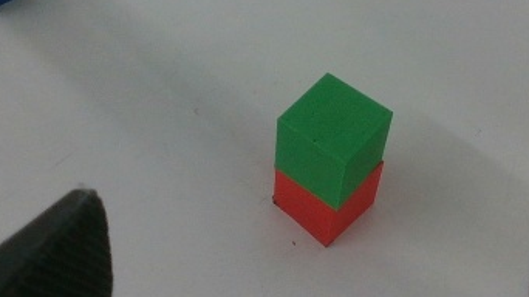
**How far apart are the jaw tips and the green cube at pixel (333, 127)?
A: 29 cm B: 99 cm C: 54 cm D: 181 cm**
A: 29 cm

